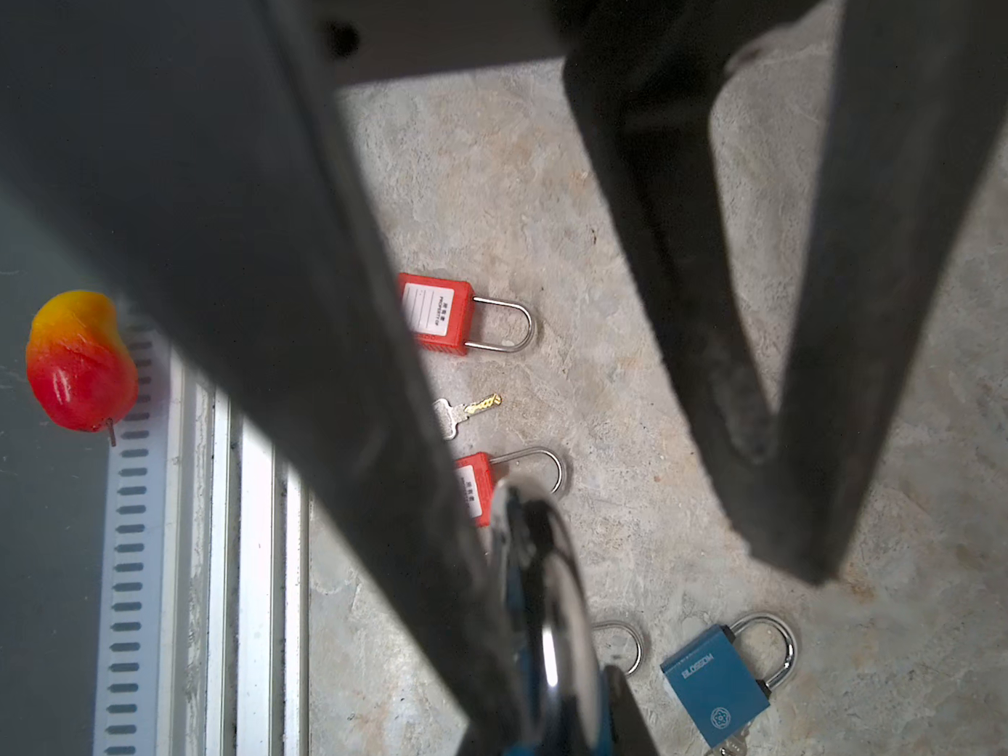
* **the blue padlock camera range:** 26 centimetres
* **object length the blue padlock:** 7 centimetres
